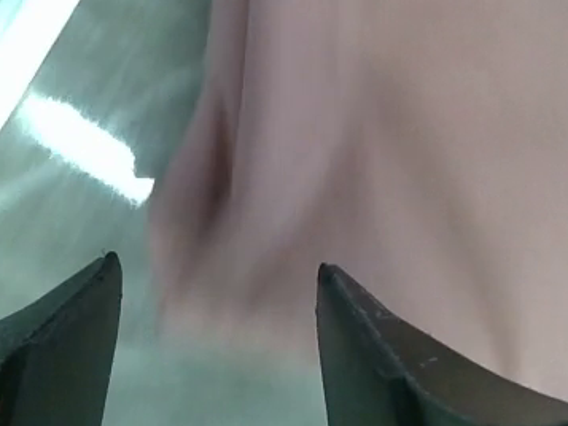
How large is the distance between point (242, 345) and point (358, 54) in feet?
0.372

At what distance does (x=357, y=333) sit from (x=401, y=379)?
21 mm

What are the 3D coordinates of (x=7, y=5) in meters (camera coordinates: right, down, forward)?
(-0.084, -0.063, 0.182)

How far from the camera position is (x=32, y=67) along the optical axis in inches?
7.48

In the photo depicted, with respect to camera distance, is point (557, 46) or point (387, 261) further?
point (387, 261)

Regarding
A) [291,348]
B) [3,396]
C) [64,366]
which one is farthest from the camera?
[291,348]

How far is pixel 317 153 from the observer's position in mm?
208

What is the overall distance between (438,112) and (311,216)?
5.4cm

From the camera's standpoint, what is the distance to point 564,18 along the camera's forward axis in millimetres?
198

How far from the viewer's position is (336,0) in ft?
0.623

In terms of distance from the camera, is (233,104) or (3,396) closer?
(3,396)

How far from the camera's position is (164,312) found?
8.90 inches

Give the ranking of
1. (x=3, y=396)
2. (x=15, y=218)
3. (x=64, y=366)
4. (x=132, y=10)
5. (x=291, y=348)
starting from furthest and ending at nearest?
(x=291, y=348)
(x=15, y=218)
(x=132, y=10)
(x=64, y=366)
(x=3, y=396)

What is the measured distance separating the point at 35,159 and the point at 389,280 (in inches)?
5.11

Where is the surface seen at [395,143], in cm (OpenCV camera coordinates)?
(3.7, -2.3, 20.9)

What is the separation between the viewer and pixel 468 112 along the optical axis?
0.678 feet

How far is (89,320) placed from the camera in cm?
11.9

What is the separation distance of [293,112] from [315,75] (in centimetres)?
1.4

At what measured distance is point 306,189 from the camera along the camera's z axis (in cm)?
21.2

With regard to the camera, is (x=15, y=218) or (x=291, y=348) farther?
(x=291, y=348)

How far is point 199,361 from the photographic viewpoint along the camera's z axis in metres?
0.235

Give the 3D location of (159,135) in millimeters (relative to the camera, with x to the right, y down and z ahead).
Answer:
(-41, -25, 201)

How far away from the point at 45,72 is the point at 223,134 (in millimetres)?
59
